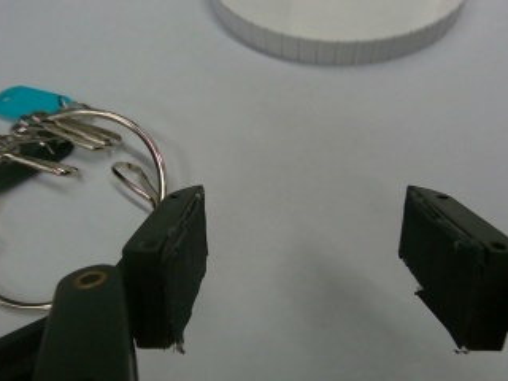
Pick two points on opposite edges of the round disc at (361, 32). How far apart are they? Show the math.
True span ≈ 12.4 cm
Edge pixels: (234, 32), (445, 32)
Span in the image = 445 - 234 = 211 px
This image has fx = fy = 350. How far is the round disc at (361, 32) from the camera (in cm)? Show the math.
Distance from the camera = focal length · true span / span in the image = 350 · 12.4 / 211 = 20.6 cm
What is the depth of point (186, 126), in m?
0.176
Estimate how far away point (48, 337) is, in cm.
5.2
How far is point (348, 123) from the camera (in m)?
0.174
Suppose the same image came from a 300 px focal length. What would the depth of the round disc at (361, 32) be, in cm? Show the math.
Distance from the camera = focal length · true span / span in the image = 300 · 12.4 / 211 = 17.6 cm
